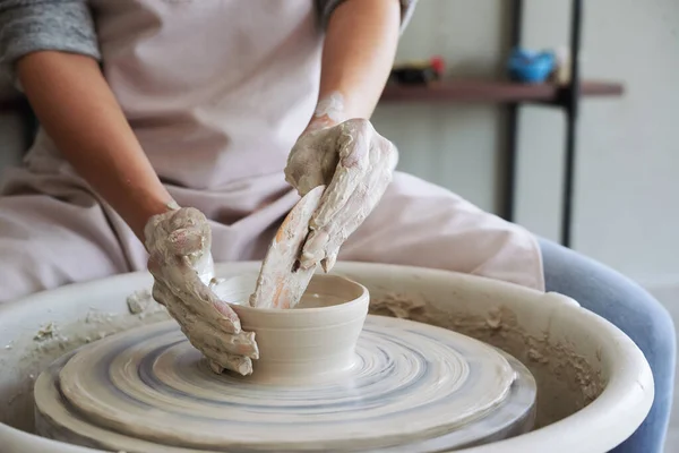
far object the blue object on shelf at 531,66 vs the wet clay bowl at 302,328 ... blue object on shelf
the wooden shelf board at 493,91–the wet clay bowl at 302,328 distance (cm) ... 120
